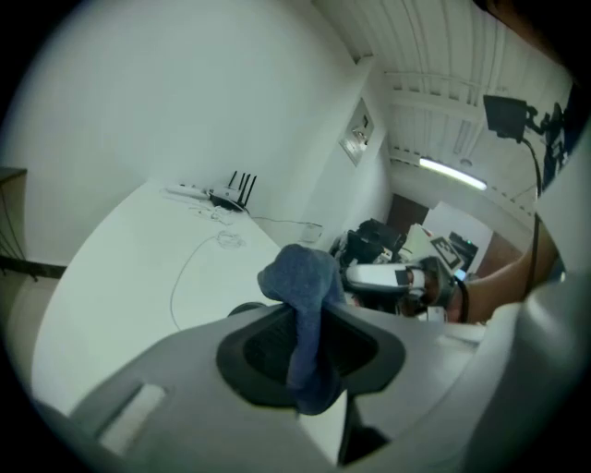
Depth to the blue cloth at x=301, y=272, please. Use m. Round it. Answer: 0.10 m
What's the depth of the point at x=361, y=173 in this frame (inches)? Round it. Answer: 61 in
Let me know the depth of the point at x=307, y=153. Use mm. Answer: 1181 mm
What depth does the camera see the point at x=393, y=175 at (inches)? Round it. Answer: 115 in
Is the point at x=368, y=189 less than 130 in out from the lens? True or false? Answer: True
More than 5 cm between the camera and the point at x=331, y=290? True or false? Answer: True
